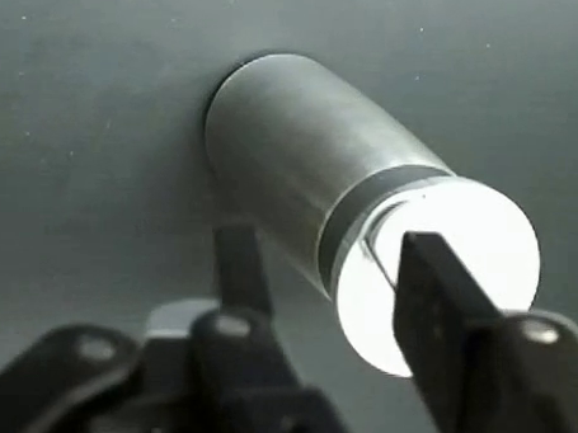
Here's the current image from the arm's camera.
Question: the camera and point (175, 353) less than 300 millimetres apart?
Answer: Yes.

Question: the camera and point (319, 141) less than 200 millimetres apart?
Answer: No.

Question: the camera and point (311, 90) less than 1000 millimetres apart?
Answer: Yes.

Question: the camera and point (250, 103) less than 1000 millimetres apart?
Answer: Yes.

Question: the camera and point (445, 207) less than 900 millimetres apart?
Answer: Yes.

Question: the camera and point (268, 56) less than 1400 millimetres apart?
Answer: Yes.

